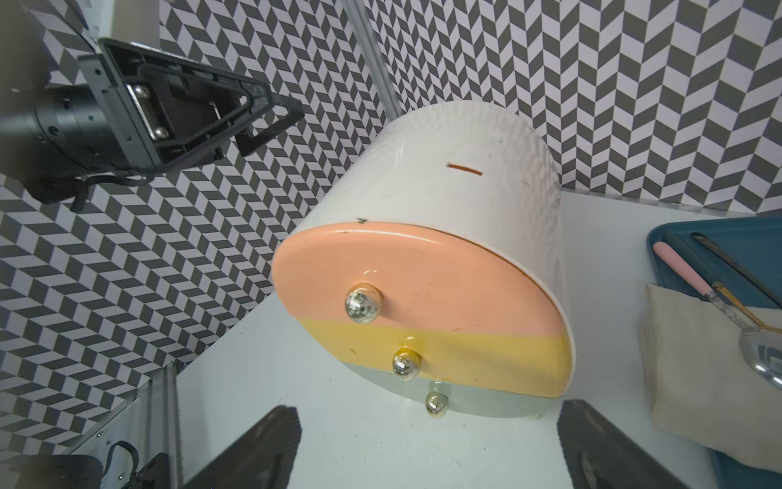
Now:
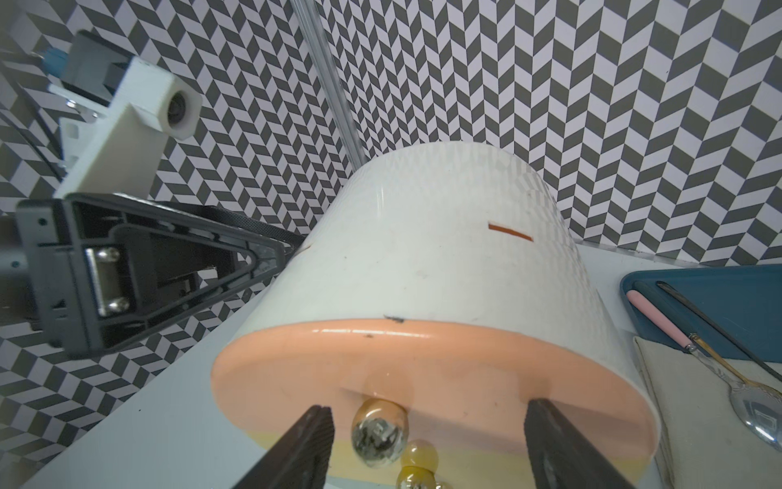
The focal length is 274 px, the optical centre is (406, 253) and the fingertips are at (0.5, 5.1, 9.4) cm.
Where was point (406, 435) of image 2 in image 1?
[382, 310]
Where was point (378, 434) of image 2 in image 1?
[358, 301]
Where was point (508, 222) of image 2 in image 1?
[466, 161]
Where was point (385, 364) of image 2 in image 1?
[360, 255]
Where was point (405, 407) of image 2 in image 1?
[380, 290]
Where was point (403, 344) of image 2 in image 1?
[364, 238]
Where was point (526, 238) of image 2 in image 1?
[475, 172]
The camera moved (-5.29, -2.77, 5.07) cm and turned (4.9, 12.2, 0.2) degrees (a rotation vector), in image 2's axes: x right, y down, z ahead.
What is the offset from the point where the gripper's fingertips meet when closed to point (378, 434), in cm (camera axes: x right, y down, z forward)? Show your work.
Same point in image 1: (358, 301)
Lens distortion: small
With the camera's turn undone = (358, 301) rotated by (-4.9, -12.2, -0.2) degrees = (293, 330)
Shift in y = 330 - 434 = -104 px
Pixels from centre = 330 - 253 = 77 px
Depth = (focal length · move down - pixels from centre · move ahead) / shift = (274 · (-2.77) - 77 · 5.07) / (-104) = (-758.98 - 390.39) / (-104) = -1149.37 / (-104) = 11.1 cm
Right of the camera ≈ -1.2 cm
Down from the camera ≈ 6.8 cm
Offset = (right, down, depth) - fingertips = (-1.2, 6.8, 11.1) - (0.5, 5.1, 9.4) = (-1.7, 1.7, 1.7) cm
Between the fingers? no
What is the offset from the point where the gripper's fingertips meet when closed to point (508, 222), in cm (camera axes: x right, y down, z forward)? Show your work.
Same point in image 1: (466, 161)
Lens distortion: small
With the camera's turn undone = (466, 161) rotated by (-4.9, -12.2, -0.2) degrees = (406, 188)
Shift in x = 406 - 508 = -102 px
Pixels from centre = 406 - 406 = 0 px
Depth = (focal length · move right - pixels from centre · move ahead) / shift = (274 · (-5.29) - 0 · 5.07) / (-102) = (-1449.46 - 0) / (-102) = -1449.46 / (-102) = 14.2 cm
Right of the camera = (x - centre x) · depth / focal length = (508 - 406) · 14.2 / 274 = 5.3 cm
Down from the camera = (y - centre y) · depth / focal length = (222 - 253) · 14.2 / 274 = -1.6 cm
Offset = (right, down, depth) - fingertips = (5.3, -1.6, 14.2) - (0.5, 5.1, 9.4) = (4.8, -6.7, 4.8) cm
Between the fingers? no
